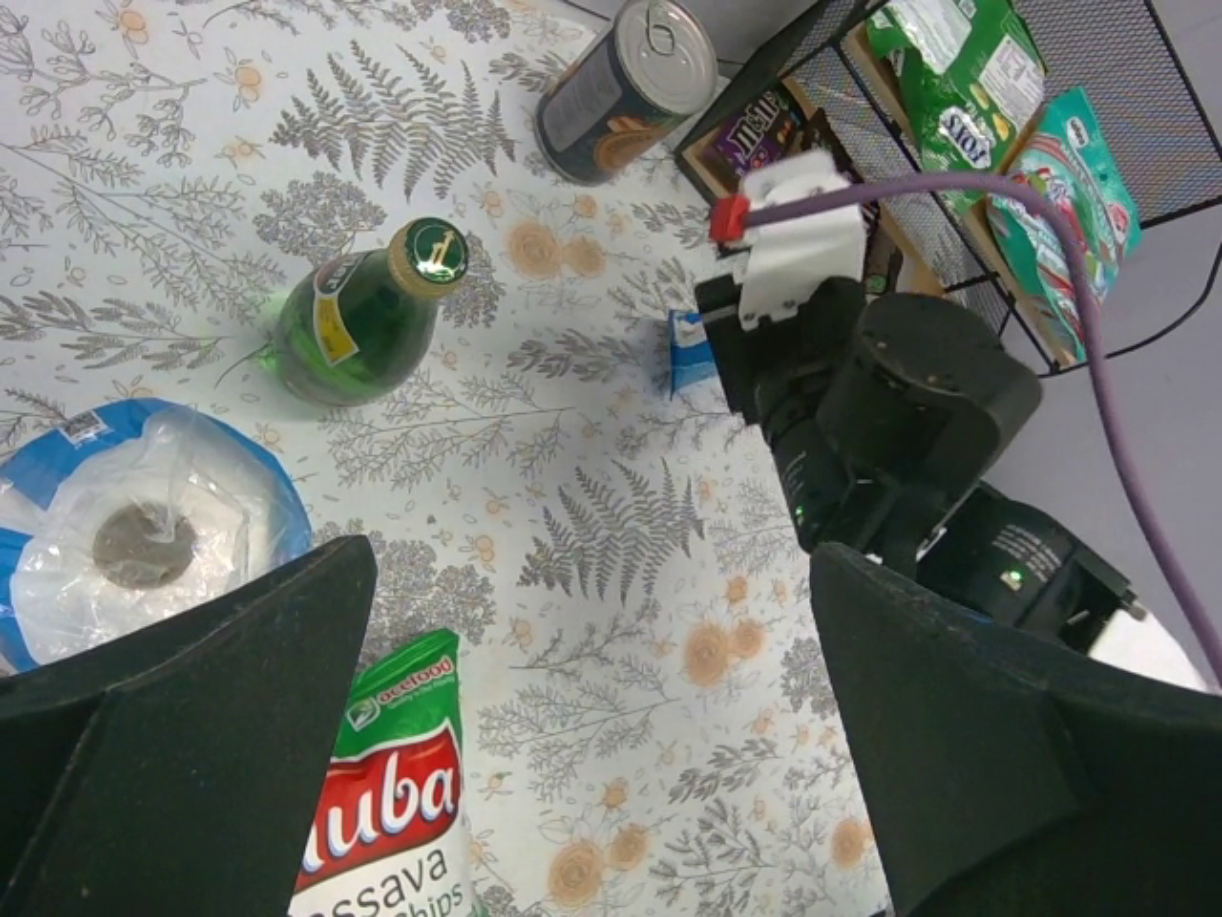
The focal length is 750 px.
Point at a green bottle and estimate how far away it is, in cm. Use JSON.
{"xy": [354, 329], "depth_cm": 31.6}
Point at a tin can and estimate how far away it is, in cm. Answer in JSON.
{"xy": [646, 75], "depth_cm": 43.3}
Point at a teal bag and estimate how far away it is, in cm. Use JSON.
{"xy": [1066, 163], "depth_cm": 52.1}
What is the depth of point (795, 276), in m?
0.345
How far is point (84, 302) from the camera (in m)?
0.370
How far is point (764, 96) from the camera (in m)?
0.598
